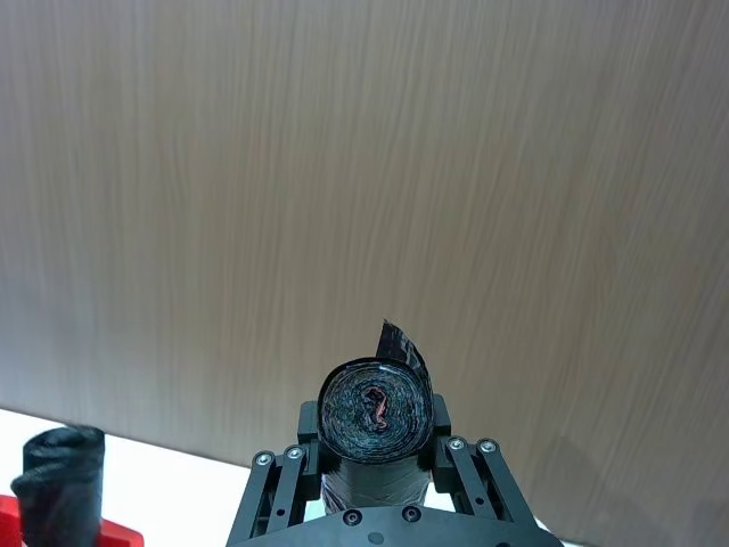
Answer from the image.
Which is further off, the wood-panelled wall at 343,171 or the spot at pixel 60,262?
spot at pixel 60,262
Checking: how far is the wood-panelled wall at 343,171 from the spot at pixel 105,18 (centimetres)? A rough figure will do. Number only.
24
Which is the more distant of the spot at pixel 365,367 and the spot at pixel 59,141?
spot at pixel 59,141
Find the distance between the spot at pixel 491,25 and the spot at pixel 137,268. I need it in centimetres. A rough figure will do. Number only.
39
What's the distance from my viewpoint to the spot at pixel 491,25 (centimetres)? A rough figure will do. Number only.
34
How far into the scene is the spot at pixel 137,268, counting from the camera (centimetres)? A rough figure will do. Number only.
45
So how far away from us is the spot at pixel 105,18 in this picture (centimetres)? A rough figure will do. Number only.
38
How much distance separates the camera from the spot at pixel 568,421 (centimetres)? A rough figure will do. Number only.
43
